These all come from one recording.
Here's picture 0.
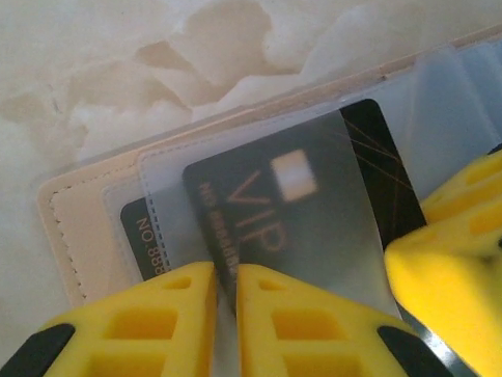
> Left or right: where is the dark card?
Left.
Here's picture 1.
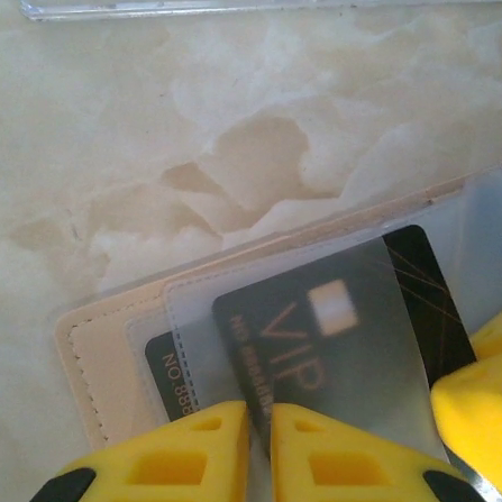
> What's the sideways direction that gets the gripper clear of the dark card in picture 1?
Right.
